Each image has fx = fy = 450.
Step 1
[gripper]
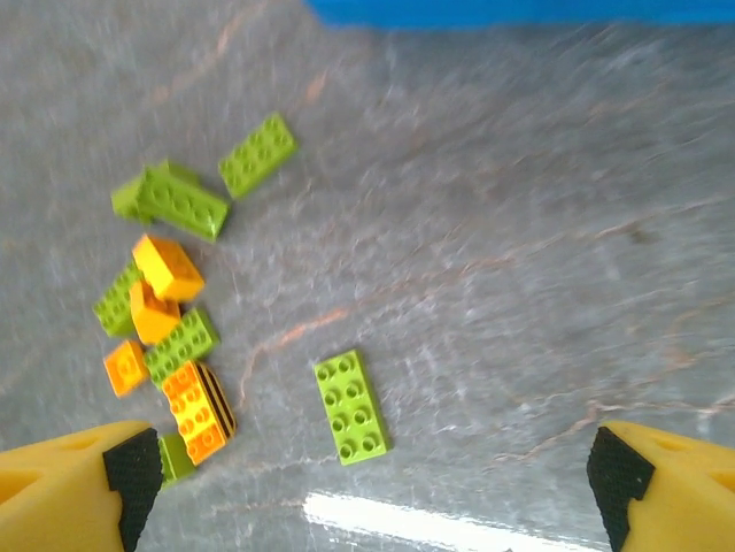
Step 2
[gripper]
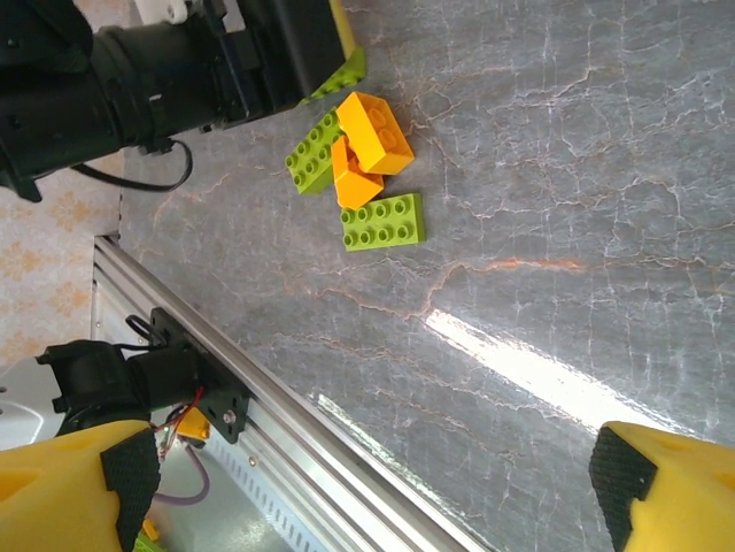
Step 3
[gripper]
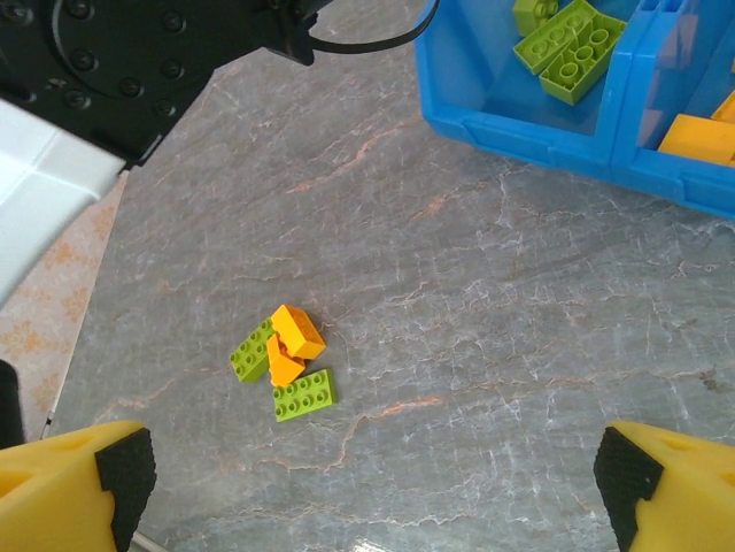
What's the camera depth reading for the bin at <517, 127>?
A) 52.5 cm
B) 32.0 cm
B
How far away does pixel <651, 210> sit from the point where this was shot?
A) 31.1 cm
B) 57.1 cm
A
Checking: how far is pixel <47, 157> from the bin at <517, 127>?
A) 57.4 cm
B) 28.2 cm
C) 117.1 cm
B
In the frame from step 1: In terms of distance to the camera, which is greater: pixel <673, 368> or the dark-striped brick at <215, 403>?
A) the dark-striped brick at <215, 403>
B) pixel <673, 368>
A
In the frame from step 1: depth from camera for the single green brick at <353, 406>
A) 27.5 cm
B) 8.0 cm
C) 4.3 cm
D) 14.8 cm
A
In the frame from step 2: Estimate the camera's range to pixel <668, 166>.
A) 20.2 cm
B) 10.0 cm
A
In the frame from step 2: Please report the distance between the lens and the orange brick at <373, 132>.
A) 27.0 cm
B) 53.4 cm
A
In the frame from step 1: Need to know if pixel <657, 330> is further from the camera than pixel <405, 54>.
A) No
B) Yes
A
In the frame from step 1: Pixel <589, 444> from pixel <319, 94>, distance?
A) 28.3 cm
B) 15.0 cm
A
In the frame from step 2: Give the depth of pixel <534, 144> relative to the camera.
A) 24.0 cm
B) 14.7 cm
A
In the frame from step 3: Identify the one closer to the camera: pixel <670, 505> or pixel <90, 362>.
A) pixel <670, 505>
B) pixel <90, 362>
A
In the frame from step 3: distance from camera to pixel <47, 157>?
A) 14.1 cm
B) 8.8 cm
A
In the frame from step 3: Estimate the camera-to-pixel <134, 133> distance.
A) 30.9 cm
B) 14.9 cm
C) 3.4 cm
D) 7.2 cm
B
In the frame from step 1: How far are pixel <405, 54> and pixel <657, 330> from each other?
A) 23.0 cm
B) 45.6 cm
A
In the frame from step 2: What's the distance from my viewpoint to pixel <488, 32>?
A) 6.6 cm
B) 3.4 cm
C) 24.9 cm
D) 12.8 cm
C
